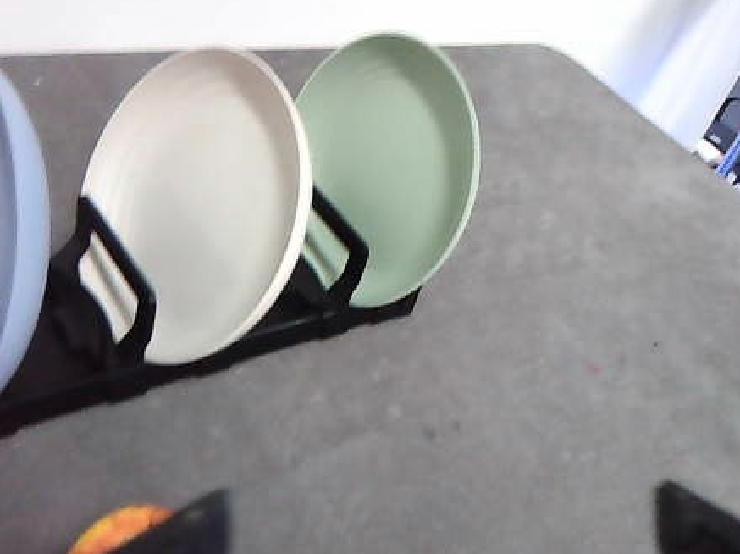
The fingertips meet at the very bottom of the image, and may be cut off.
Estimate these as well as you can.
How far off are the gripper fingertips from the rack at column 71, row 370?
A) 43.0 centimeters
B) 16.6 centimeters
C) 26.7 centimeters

A)

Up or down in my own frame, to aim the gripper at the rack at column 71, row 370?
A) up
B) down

B)

